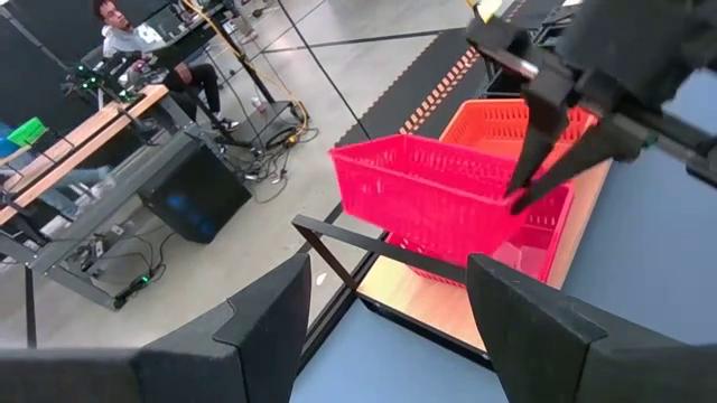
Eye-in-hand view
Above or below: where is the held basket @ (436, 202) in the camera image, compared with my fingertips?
above
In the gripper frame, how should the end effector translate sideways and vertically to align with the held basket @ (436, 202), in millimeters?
44 millimetres to the right, 34 millimetres down
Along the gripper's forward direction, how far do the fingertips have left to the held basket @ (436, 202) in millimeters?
156 millimetres
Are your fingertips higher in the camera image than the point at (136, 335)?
yes
